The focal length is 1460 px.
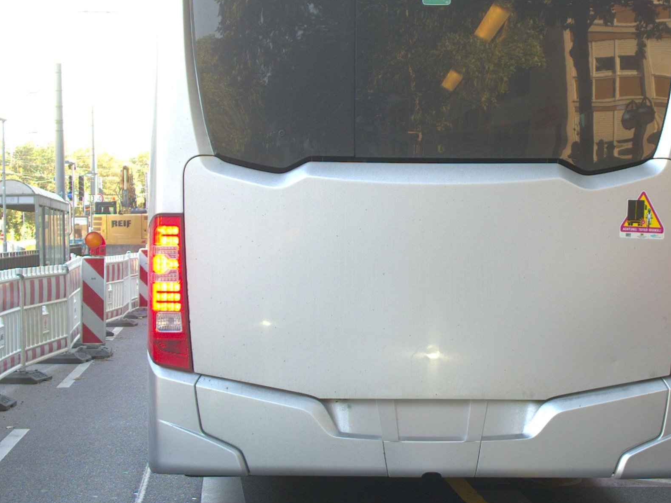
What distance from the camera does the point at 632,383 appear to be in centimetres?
628

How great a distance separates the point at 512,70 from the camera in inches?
245

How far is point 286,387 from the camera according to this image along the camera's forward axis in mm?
6311

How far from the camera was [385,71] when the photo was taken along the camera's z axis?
6.31 meters

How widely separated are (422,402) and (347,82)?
1.40 meters

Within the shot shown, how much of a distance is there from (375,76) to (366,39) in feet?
0.54

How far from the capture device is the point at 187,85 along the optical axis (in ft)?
20.6

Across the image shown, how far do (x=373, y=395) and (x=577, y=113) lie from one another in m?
1.49

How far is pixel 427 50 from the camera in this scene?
247 inches

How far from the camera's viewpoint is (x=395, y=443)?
6.28 metres

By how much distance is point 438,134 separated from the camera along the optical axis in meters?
6.31

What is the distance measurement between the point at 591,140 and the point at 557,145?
0.14 metres

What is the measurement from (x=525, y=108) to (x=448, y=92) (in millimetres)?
336

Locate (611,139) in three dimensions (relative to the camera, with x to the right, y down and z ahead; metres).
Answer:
(1.18, -0.47, 6.22)

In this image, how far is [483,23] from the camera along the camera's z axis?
6.26 m

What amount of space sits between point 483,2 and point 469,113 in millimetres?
471

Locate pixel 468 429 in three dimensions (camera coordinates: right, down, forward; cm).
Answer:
(57, 76, 629)

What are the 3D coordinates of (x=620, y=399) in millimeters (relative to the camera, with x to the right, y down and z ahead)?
(1233, 635, 6300)
